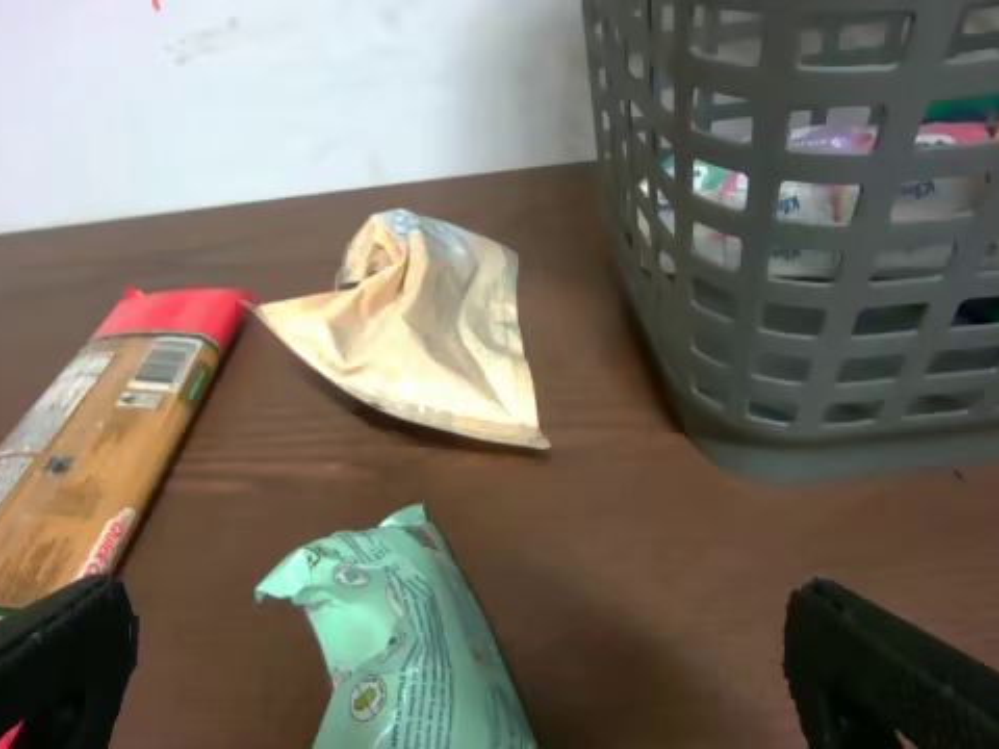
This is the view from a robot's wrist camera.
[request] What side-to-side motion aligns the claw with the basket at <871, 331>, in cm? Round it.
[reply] 15 cm to the right.
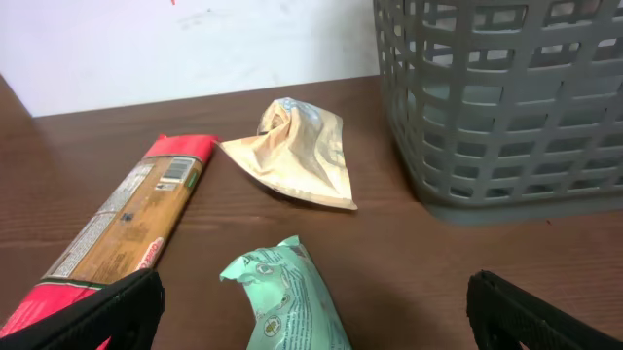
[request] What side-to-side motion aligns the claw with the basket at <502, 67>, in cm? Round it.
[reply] 12 cm to the right.
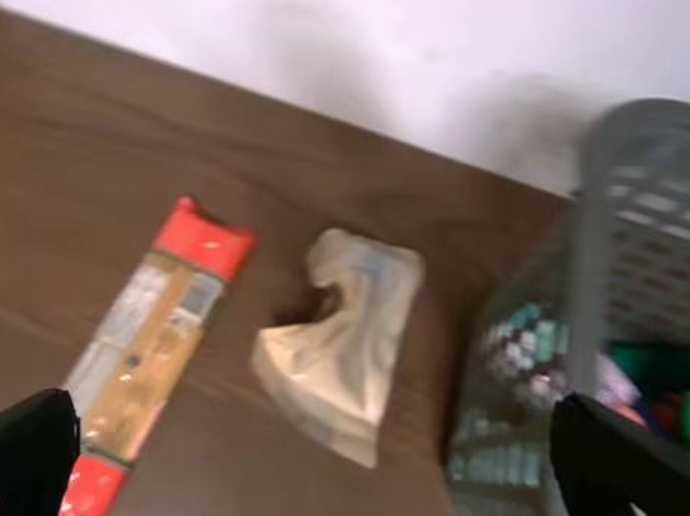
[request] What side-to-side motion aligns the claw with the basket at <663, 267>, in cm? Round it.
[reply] 28 cm to the right.
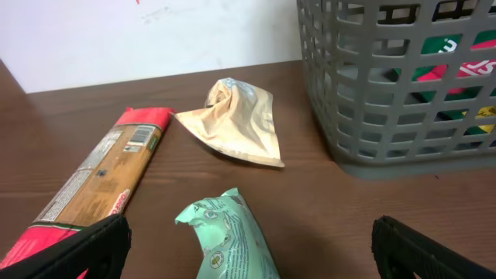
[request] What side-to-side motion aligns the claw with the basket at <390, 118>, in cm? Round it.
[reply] 13 cm to the right.
